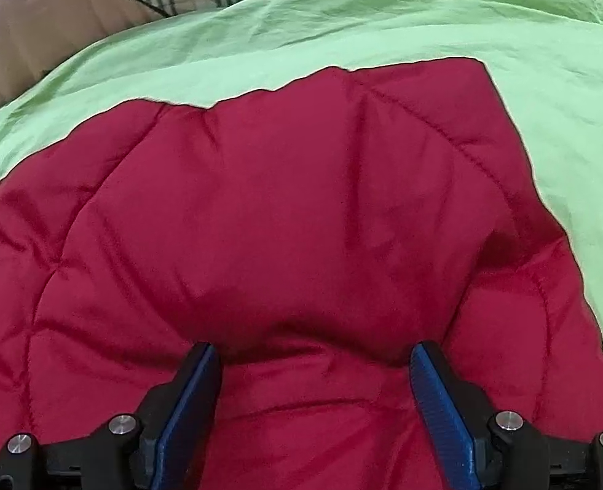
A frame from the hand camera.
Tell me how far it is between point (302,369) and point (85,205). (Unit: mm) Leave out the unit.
103
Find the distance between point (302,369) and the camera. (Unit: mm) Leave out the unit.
106
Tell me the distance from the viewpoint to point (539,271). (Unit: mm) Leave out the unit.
107
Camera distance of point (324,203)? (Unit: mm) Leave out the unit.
109
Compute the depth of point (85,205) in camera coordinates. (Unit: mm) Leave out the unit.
130
